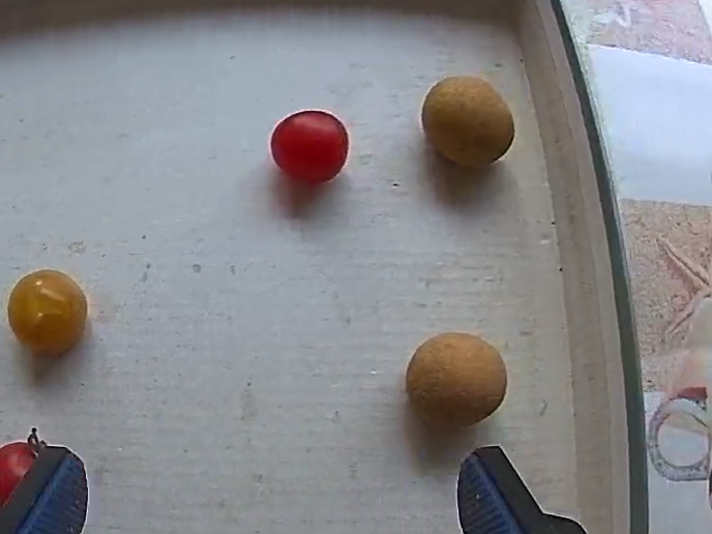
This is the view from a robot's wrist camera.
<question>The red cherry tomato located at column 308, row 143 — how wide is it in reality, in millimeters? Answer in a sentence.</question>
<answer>To grasp the red cherry tomato located at column 308, row 143, the gripper must open about 21 millimeters.</answer>
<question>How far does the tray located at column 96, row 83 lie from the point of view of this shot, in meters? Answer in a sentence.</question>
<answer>Seen from the camera, the tray located at column 96, row 83 lies at a depth of 0.200 meters.</answer>
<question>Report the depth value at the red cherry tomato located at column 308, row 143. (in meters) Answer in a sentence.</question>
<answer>The red cherry tomato located at column 308, row 143 appears at a camera distance of 0.170 meters.</answer>
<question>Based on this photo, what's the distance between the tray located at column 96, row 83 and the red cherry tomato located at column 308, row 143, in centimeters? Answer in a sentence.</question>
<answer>Going straight from the tray located at column 96, row 83 to the red cherry tomato located at column 308, row 143 covers 8.0 centimeters.</answer>
